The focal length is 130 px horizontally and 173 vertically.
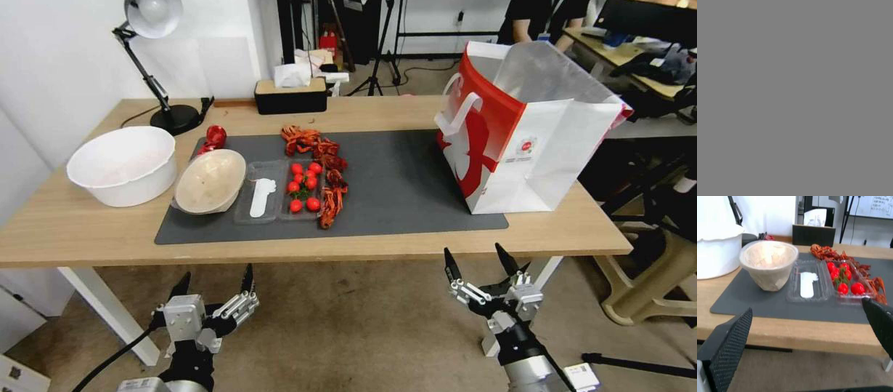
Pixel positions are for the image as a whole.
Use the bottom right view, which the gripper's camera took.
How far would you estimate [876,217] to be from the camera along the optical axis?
2476 mm

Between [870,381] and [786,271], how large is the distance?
1.093 metres

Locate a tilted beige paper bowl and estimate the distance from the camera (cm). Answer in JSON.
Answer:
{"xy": [769, 262], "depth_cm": 41.6}

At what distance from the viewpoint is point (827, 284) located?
334 millimetres

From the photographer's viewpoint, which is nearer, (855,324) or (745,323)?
(745,323)

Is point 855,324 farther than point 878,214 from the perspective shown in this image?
No

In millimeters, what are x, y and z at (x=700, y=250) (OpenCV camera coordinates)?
(-237, -81, 330)

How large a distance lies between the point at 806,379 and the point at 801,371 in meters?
0.067

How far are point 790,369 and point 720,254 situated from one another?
89.2cm

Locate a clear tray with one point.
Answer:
[809,286]

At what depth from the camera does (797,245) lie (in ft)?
2.382

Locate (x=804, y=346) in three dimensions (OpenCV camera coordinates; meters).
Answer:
(0.017, 0.072, 0.239)

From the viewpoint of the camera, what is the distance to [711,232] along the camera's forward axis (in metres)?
0.488

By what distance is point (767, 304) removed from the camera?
0.994 feet

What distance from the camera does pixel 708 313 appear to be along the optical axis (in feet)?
0.885

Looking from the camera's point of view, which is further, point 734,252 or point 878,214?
point 878,214

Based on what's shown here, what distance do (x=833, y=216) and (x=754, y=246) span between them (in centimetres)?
252.3

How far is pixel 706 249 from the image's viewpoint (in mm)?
334

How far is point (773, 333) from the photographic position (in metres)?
0.240
